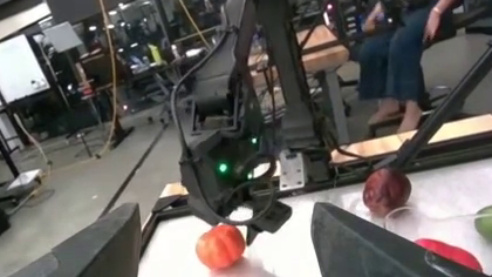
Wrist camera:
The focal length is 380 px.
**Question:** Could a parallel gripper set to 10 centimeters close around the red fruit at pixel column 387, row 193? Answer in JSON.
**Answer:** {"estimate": true}

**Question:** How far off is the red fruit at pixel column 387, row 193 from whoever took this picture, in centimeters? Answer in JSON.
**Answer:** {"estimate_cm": 59.8}

